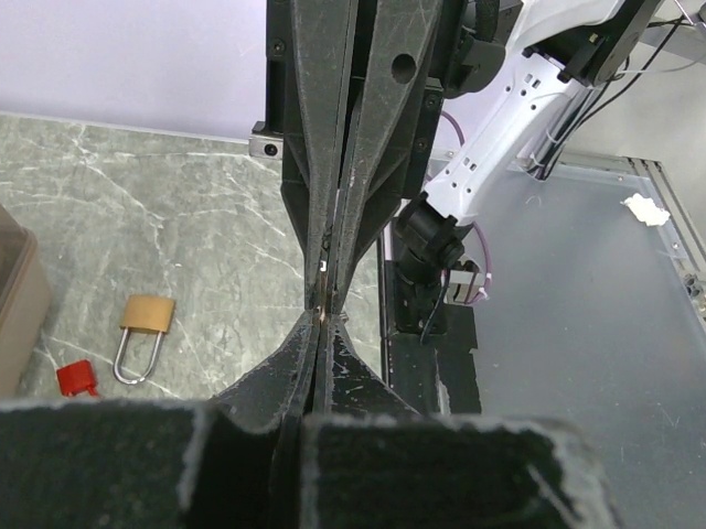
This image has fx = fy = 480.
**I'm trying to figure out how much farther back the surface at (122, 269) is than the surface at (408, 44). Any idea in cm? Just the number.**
47.9

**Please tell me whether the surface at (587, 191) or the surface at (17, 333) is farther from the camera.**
surface at (587, 191)

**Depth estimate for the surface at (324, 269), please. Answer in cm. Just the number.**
14.7

